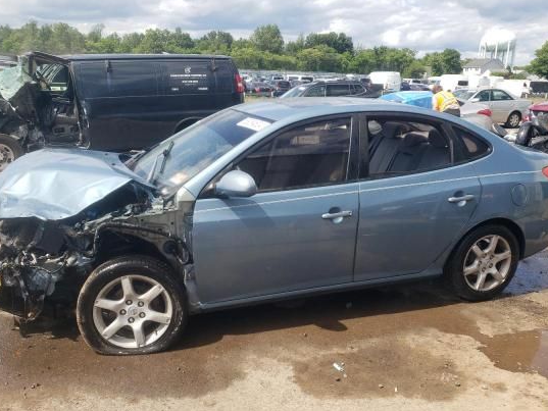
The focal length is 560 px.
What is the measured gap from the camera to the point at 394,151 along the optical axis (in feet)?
14.9

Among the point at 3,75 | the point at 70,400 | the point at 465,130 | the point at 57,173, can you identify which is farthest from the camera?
the point at 3,75

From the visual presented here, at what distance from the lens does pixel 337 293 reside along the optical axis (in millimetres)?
4677

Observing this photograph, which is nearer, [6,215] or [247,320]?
[6,215]

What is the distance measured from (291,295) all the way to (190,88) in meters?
5.97

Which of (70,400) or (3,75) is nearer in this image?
(70,400)

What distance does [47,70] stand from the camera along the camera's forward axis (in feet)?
31.9

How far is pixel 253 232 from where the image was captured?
3.80 meters

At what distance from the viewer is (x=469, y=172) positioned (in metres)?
4.54

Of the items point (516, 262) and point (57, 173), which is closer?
point (57, 173)

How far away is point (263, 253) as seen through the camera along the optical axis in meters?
3.86

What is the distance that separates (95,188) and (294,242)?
1.39 meters

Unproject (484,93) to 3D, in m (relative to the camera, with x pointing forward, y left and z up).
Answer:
(20.94, -7.84, 4.18)

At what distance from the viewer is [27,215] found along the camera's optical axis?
11.9 ft

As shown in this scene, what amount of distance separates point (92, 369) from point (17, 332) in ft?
2.72

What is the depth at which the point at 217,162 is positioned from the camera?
3879 mm

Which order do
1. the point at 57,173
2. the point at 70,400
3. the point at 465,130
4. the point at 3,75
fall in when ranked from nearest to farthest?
the point at 70,400
the point at 57,173
the point at 465,130
the point at 3,75

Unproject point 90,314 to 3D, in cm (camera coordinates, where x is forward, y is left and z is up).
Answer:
(364, 119, -71)

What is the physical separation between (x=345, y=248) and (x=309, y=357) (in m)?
0.83

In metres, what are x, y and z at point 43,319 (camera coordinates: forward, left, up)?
(4.20, 1.72, -0.86)

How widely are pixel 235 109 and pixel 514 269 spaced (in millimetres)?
2800

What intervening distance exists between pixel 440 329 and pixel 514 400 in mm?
976

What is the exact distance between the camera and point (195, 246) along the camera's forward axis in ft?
12.2
